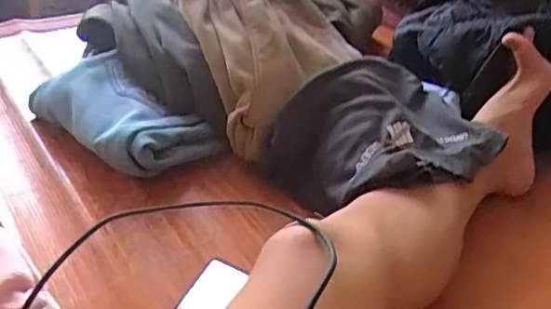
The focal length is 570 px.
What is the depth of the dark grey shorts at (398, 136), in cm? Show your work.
Edges: (279, 186), (503, 132)
True size ≈ 30.0 cm
Size in pixels = √((503 - 279)² + (186 - 132)²) = 230 px
Distance = focal length × true size / size in pixels = 570 × 30.0 / 230 = 74.3 cm
